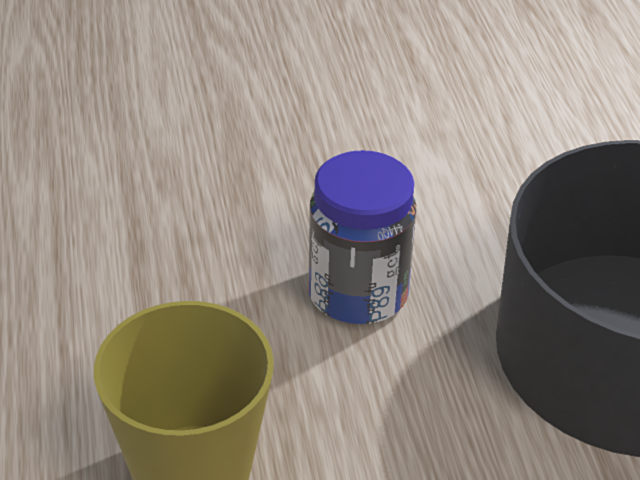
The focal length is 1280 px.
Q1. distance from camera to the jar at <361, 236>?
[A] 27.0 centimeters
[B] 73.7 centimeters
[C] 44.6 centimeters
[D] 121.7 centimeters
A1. B

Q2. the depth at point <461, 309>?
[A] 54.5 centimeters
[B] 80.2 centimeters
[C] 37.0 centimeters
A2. B

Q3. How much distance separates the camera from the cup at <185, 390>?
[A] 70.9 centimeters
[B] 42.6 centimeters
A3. A

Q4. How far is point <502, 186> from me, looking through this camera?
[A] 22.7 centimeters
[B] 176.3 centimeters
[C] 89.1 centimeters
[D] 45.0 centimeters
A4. C

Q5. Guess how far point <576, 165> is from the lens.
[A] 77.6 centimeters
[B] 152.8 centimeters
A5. A

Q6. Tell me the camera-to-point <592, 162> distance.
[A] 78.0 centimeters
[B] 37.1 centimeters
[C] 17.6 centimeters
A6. A

